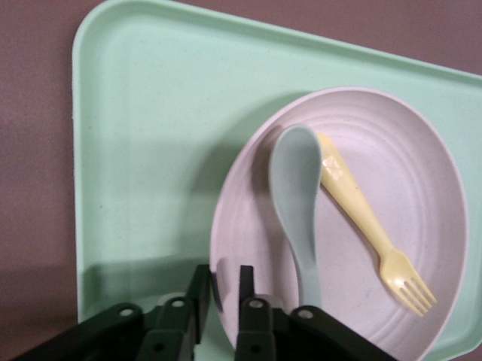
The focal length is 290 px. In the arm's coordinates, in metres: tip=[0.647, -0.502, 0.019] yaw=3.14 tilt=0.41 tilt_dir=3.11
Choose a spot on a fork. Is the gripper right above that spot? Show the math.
Fork: at (399, 274)
Where the gripper would land: (225, 293)
Offset right in the image ≈ 0.133 m
Offset up in the image ≈ -0.012 m, ignoring height (the point only appears above the landing spot because of the viewpoint)
Image right, in the arm's axes = (cos(yaw), sin(yaw)) = (cos(3.14), sin(3.14)) = (-1.000, 0.002)
Image up, in the arm's axes = (-sin(yaw), cos(yaw)) = (-0.002, -1.000)
Move = offset right · image right + offset up · image up = 0.133 · (-1.000, 0.002) + (-0.012) · (-0.002, -1.000) = (-0.133, 0.012) m
New position = tip + move = (0.647, -0.502) + (-0.133, 0.012) = (0.514, -0.490) m
Length of the move = √((-0.133)² + 0.012²) = 0.134 m
Lined up (within 0.02 m)? 0.134 ≥ 0.02, so no
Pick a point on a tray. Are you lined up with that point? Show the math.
Tray: at (176, 82)
Where the gripper would land: (225, 293)
Offset right in the image ≈ -0.019 m
Offset up in the image ≈ 0.118 m
Image right, in the arm's axes = (cos(yaw), sin(yaw)) = (cos(3.14), sin(3.14)) = (-1.000, 0.002)
Image up, in the arm's axes = (-sin(yaw), cos(yaw)) = (-0.002, -1.000)
Move = offset right · image right + offset up · image up = -0.019 · (-1.000, 0.002) + 0.118 · (-0.002, -1.000) = (0.019, -0.118) m
New position = tip + move = (0.647, -0.502) + (0.019, -0.118) = (0.666, -0.620) m
Length of the move = √(0.019² + (-0.118)²) = 0.120 m
Lined up (within 0.02 m)? 0.120 ≥ 0.02, so no
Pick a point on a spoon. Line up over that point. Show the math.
Spoon: at (295, 161)
Where the gripper would land: (225, 293)
Offset right in the image ≈ 0.040 m
Offset up in the image ≈ 0.074 m
Image right, in the arm's axes = (cos(yaw), sin(yaw)) = (cos(3.14), sin(3.14)) = (-1.000, 0.002)
Image up, in the arm's axes = (-sin(yaw), cos(yaw)) = (-0.002, -1.000)
Move = offset right · image right + offset up · image up = 0.040 · (-1.000, 0.002) + 0.074 · (-0.002, -1.000) = (-0.040, -0.074) m
New position = tip + move = (0.647, -0.502) + (-0.040, -0.074) = (0.607, -0.576) m
Length of the move = √((-0.040)² + (-0.074)²) = 0.084 m
Already lined up (within 0.02 m)? 0.084 ≥ 0.02, so no
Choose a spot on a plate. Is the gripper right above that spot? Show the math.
Plate: at (401, 163)
Where the gripper would land: (225, 293)
Offset right in the image ≈ 0.139 m
Offset up in the image ≈ 0.069 m
Image right, in the arm's axes = (cos(yaw), sin(yaw)) = (cos(3.14), sin(3.14)) = (-1.000, 0.002)
Image up, in the arm's axes = (-sin(yaw), cos(yaw)) = (-0.002, -1.000)
Move = offset right · image right + offset up · image up = 0.139 · (-1.000, 0.002) + 0.069 · (-0.002, -1.000) = (-0.139, -0.069) m
New position = tip + move = (0.647, -0.502) + (-0.139, -0.069) = (0.508, -0.571) m
Length of the move = √((-0.139)² + (-0.069)²) = 0.155 m
Lined up (within 0.02 m)? 0.155 ≥ 0.02, so no
